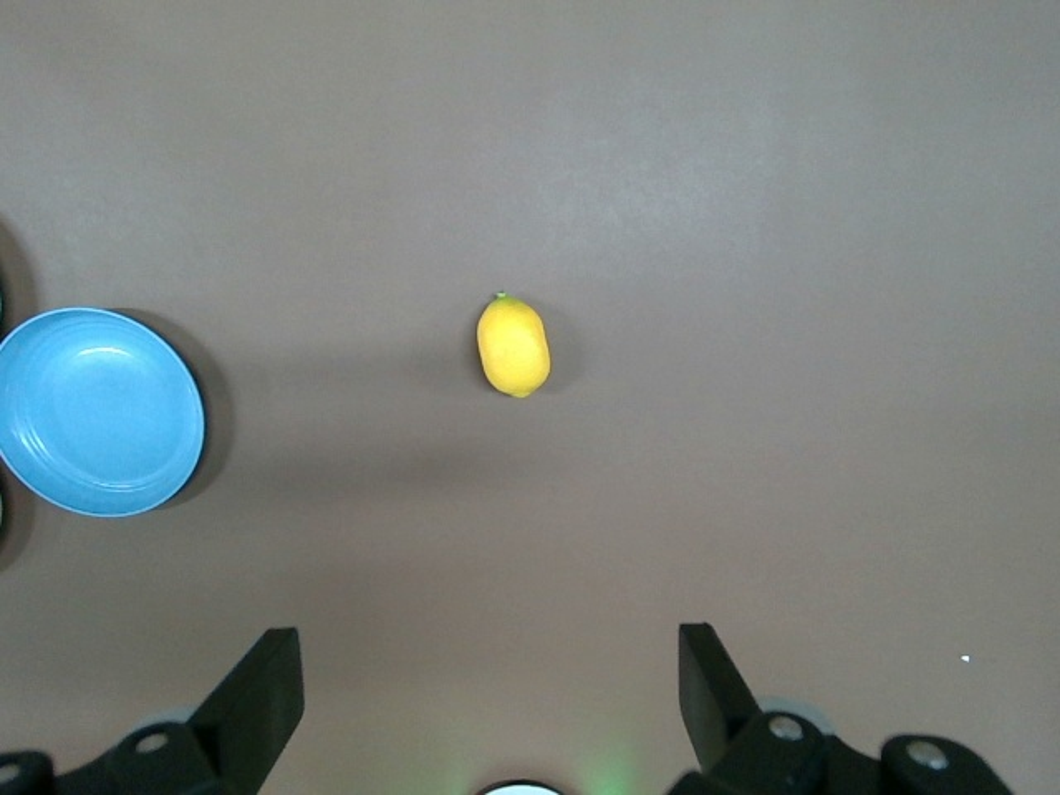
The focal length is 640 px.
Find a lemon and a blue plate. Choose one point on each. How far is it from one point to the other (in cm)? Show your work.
Lemon: pixel (514, 346), depth ≈ 54.3 cm
Blue plate: pixel (101, 404), depth ≈ 59.9 cm
Gap in the image plane ≈ 39.4 cm
Depth gap = 59.9 - 54.3 = 5.6 cm
Total distance = √(gap in the image plane² + depth gap²) = √(39.4² + 5.6²) = 39.8 cm
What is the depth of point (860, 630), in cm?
66.4
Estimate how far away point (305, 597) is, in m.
0.653
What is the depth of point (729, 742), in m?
0.112
